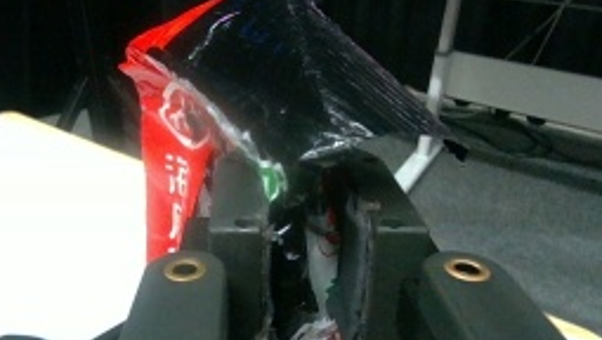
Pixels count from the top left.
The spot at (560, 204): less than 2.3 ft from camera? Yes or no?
no
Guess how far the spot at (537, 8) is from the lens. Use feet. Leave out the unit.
5.7
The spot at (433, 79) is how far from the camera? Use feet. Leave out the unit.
5.5
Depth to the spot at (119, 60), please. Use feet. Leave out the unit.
5.4
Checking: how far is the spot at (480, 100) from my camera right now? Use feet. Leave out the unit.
5.6
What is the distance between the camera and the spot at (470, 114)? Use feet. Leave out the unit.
7.2
